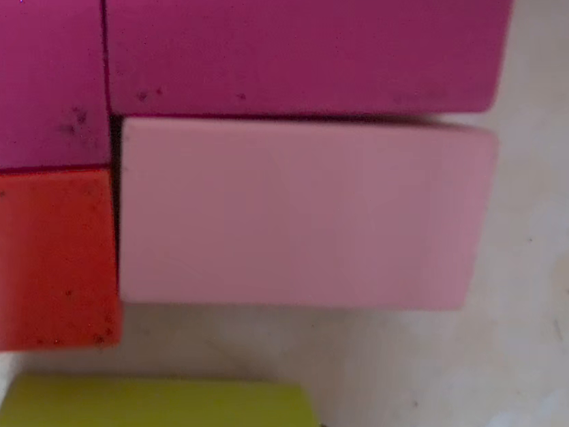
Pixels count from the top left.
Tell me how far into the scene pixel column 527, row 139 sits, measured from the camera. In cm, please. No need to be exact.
11 cm
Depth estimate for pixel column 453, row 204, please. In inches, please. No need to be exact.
4 in
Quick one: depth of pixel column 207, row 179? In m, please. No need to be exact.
0.07 m
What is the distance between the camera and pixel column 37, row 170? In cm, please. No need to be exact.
7 cm
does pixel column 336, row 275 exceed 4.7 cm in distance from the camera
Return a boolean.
true
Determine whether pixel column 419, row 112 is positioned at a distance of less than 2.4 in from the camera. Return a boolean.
false
